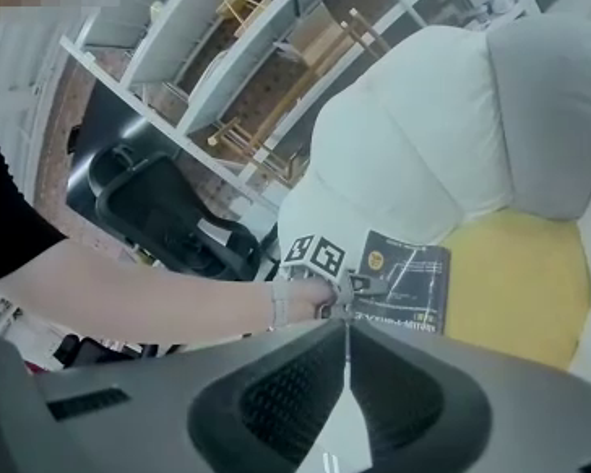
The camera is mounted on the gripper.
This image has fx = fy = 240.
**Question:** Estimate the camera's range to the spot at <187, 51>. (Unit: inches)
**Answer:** 54.4

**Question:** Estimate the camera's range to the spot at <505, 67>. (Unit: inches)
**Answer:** 8.9

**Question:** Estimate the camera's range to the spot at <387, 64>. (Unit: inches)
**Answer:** 14.6

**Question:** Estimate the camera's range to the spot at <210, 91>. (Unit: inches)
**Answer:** 42.7

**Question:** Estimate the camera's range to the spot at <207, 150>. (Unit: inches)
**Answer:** 74.6

